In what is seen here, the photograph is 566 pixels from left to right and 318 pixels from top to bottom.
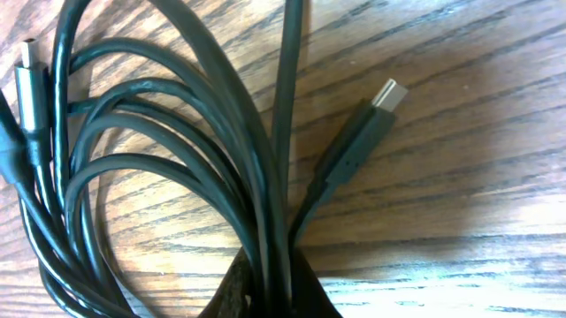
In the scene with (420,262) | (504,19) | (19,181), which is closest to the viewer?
(504,19)

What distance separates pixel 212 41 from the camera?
7.5 centimetres

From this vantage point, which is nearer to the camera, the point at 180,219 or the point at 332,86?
the point at 332,86

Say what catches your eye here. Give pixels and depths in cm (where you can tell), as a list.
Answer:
- cables (283,106)
- USB plug (371,109): 7.2 cm

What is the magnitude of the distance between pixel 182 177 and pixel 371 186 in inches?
2.20

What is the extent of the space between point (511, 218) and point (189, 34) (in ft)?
0.32

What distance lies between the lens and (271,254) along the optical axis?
0.07m

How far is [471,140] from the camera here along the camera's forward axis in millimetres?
70

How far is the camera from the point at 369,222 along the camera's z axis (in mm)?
85

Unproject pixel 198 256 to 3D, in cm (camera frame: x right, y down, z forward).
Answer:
(-3.2, 3.9, 11.2)

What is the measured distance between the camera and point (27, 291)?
0.545 ft

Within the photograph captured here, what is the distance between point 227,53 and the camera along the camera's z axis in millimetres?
84

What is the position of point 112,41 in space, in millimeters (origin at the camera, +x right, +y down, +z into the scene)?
(-55, -38, 93)

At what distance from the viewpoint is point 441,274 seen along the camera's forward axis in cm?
8.2

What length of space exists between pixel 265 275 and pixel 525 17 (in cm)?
8.1

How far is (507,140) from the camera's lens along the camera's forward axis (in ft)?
0.22

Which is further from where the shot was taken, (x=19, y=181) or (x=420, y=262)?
(x=19, y=181)

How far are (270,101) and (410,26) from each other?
4.0 cm
